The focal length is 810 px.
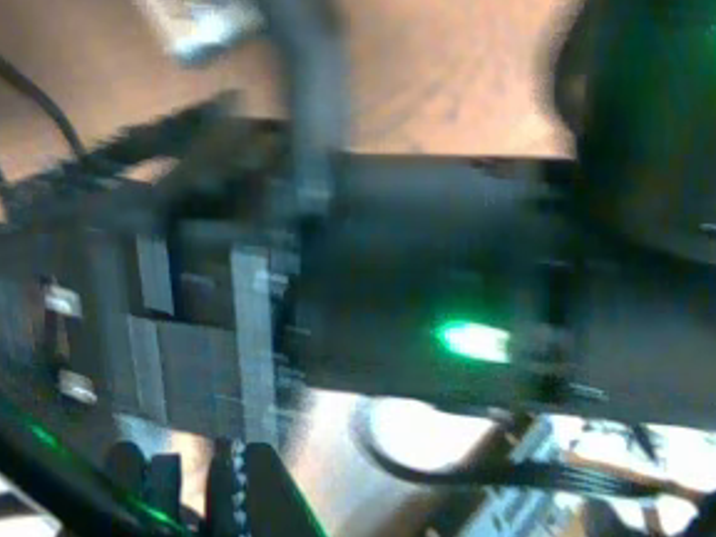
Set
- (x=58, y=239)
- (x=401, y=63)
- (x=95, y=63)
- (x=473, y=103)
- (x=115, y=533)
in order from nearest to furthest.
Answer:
1. (x=115, y=533)
2. (x=58, y=239)
3. (x=95, y=63)
4. (x=401, y=63)
5. (x=473, y=103)

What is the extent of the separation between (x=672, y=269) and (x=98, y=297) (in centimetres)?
9.8

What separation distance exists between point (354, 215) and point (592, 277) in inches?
1.77

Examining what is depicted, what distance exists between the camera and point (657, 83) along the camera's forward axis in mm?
122

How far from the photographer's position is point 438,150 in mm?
533

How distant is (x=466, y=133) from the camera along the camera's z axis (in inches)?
22.20

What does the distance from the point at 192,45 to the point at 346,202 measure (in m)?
0.04

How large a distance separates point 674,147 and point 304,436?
323 millimetres

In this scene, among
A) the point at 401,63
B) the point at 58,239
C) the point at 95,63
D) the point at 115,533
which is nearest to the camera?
the point at 115,533

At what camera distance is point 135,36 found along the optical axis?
33.9 centimetres

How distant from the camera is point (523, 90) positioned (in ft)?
2.08

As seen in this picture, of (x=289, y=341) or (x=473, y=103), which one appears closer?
(x=289, y=341)

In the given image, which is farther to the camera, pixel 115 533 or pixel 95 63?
pixel 95 63

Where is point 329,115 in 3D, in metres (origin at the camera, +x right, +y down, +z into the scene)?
(-0.006, -0.030, 0.159)

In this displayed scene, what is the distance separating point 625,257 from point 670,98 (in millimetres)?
36

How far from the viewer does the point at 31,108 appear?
0.30 metres

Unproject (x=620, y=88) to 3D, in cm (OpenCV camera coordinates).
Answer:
(3.8, -2.7, 12.7)

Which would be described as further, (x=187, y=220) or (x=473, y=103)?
(x=473, y=103)

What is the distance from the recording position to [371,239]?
16.4 centimetres

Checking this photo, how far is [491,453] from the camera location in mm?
568

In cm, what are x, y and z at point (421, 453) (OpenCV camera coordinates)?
(3.4, 10.9, 50.5)

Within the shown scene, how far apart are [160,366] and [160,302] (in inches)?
0.49

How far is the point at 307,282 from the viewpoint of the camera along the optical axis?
16.5 cm
